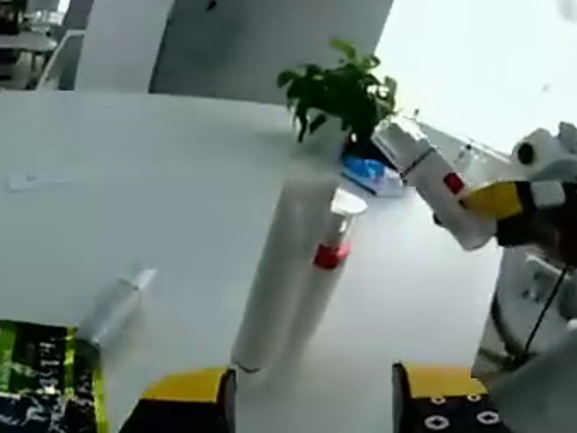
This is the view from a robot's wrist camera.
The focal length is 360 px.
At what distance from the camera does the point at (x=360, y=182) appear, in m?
Close to 0.894 metres.

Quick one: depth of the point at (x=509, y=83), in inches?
Approximately 76.3 inches.

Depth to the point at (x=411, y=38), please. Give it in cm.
Close to 222.3 centimetres.

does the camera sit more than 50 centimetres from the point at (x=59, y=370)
no

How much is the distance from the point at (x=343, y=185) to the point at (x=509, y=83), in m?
1.872 metres

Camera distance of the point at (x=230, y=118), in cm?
Depth: 113.9 centimetres.

